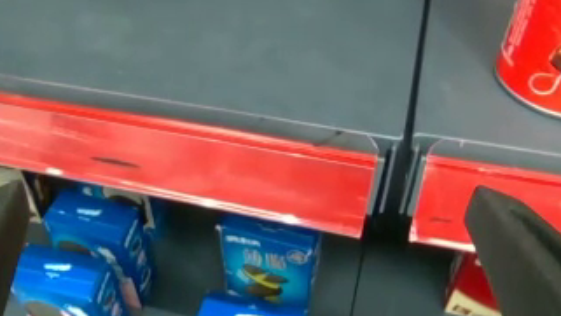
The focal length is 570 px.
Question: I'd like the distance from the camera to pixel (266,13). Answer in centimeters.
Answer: 33.2

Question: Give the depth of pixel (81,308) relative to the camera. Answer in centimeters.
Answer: 53.5

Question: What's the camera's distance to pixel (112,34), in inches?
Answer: 12.7

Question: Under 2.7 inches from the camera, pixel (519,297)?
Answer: No

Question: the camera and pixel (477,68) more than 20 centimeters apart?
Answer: Yes

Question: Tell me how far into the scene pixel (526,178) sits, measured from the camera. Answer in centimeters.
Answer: 24.9

